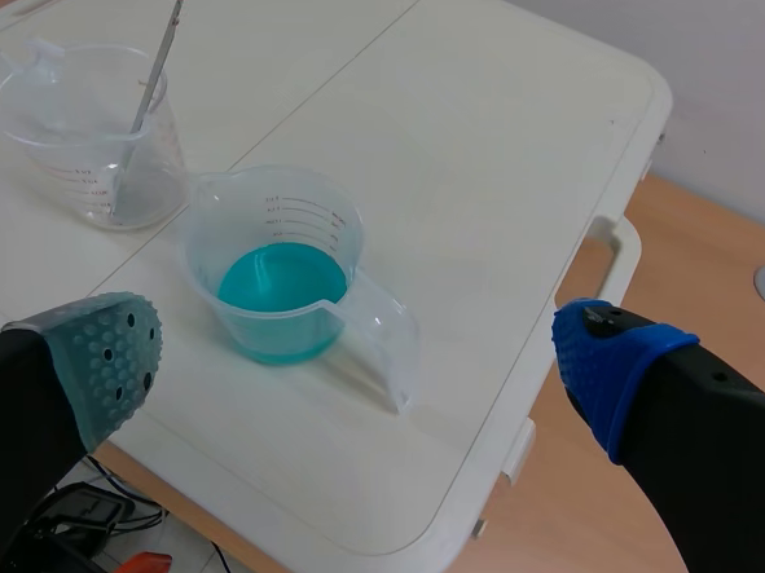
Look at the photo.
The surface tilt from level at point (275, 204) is 79 deg.
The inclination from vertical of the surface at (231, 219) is 10 deg.
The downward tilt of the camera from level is 59 deg.
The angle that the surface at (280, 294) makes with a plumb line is 65 deg.
